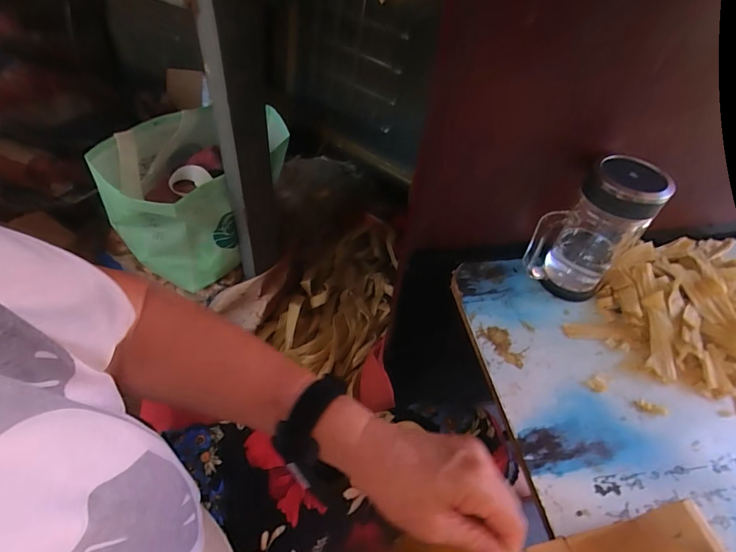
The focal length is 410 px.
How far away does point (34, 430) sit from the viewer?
0.186 meters

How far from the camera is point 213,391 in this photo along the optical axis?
11.53 inches

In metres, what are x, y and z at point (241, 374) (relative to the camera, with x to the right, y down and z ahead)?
(-0.091, 0.071, 0.293)

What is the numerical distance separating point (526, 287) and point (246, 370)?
0.361 m

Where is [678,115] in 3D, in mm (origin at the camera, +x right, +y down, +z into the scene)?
(371, -192, 485)

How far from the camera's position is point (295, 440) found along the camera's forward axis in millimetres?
298

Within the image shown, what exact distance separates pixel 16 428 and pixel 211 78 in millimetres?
445

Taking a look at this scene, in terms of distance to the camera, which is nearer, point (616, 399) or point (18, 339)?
point (18, 339)

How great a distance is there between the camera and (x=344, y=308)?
2.700 feet

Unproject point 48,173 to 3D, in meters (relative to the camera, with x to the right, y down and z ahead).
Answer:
(-0.695, -0.222, 0.884)

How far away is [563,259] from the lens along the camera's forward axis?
0.511m

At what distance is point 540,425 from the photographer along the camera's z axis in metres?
0.391

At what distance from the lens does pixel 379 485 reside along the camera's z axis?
10.65 inches

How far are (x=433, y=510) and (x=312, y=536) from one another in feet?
0.638

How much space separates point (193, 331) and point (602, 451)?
37.8cm

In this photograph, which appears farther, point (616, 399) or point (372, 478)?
point (616, 399)

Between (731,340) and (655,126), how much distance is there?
26.5 centimetres

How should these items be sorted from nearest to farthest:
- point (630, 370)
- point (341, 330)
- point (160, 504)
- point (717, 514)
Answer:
point (160, 504) → point (717, 514) → point (630, 370) → point (341, 330)

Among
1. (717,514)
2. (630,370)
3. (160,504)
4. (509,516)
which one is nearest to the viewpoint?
(160,504)

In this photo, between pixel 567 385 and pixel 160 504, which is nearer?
pixel 160 504

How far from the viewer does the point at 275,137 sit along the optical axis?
2.225 ft

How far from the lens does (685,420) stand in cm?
40.4

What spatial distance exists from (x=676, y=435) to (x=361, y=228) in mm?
673
